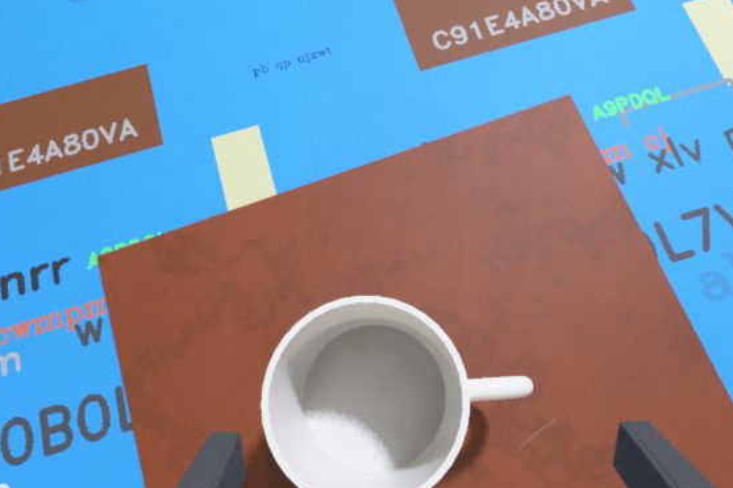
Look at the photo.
how far left-right is the surface at (x=62, y=5) relative to the hand
Give it in m. Roughly is fine. Leave out the unit. Count right as positive.
Answer: -0.26
Still short of the surface at (x=62, y=5) after the jaws advance 0.7 metres straight ahead?
Answer: No.
Which one's nearer to the gripper jaws — the mug at pixel (x=370, y=403) or the surface at (x=712, y=349)?
Answer: mug at pixel (x=370, y=403)
In a straight line, how far is the surface at (x=729, y=161) from the fingertips (m)? Roughly is fine. Leave out the unit.
Answer: 0.33
Seen from my wrist camera, is the surface at (x=62, y=5) above or below my line, and how far (m)? Roughly is fine. Leave out the unit. Use signs: + is up.
Answer: 0.15
